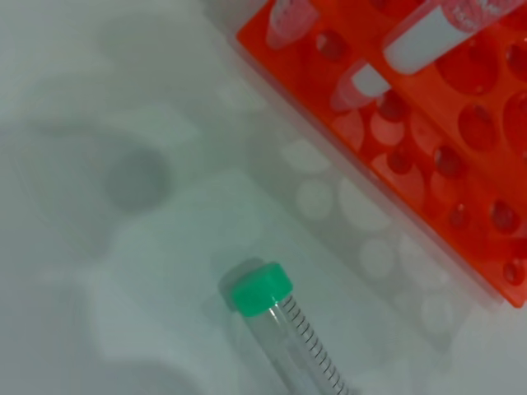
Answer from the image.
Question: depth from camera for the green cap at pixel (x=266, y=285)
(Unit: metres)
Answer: around 0.172 m

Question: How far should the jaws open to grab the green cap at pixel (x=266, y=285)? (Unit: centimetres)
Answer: around 2.1 cm

